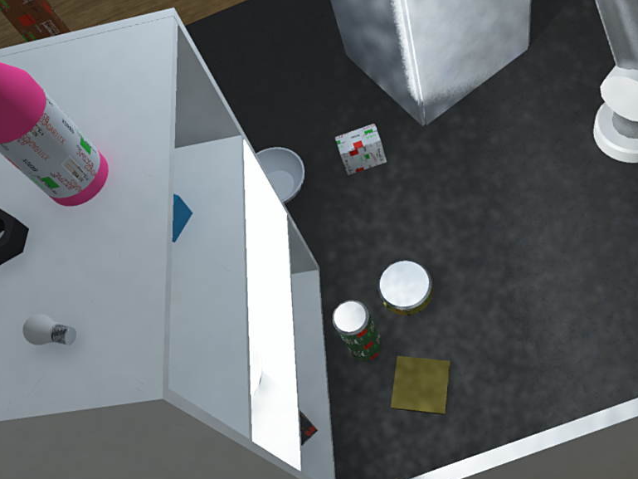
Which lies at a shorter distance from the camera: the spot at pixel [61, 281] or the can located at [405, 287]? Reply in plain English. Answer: The nearer one is the spot at pixel [61, 281].
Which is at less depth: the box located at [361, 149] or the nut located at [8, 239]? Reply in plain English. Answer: The nut is the nearer one.
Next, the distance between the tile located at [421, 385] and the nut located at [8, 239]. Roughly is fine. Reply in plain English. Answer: 681 millimetres or so.
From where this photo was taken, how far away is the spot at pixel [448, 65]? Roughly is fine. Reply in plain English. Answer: 1206 millimetres, roughly.
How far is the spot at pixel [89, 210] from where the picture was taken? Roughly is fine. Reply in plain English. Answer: 603 millimetres from the camera.
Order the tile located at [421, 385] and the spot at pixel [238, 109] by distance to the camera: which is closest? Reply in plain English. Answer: The tile located at [421, 385] sits closer.
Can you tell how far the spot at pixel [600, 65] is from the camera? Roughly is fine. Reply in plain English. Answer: It's roughly 1269 millimetres from the lens.
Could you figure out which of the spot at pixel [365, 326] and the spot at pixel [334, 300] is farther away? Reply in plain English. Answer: The more distant is the spot at pixel [334, 300].
